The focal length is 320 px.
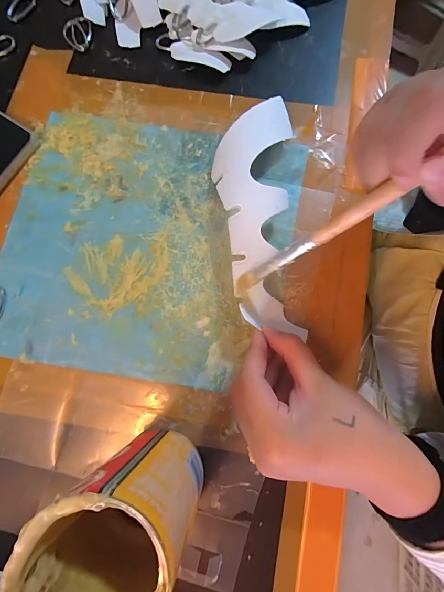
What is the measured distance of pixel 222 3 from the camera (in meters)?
0.31

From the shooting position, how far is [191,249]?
27.5 cm

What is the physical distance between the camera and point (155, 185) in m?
0.29

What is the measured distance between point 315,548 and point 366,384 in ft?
0.60

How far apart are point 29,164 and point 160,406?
243 mm

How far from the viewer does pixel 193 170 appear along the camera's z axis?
29.0 cm

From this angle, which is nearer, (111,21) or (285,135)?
(285,135)

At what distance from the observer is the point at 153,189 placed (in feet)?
0.94

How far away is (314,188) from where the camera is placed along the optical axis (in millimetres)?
283

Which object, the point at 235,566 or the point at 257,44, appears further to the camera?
the point at 257,44

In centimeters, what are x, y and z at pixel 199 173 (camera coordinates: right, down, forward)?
(-2.0, -10.9, 28.8)

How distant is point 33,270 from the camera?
277 millimetres

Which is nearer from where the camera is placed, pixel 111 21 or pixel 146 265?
pixel 146 265

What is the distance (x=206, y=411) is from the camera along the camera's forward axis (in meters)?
0.25

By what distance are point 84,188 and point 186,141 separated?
9.9cm

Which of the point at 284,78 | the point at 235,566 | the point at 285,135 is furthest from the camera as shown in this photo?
the point at 284,78

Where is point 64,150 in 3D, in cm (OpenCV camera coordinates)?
(-14.2, -13.2, 29.9)

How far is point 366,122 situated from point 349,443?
18.6cm

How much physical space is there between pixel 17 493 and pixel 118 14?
1.406 feet

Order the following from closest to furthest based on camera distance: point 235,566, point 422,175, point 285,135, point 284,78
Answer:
point 422,175 → point 235,566 → point 285,135 → point 284,78

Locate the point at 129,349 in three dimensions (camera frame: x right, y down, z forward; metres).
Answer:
(-0.073, 0.042, 0.261)

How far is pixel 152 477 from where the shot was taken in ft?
0.53

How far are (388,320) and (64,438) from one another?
1.077 ft
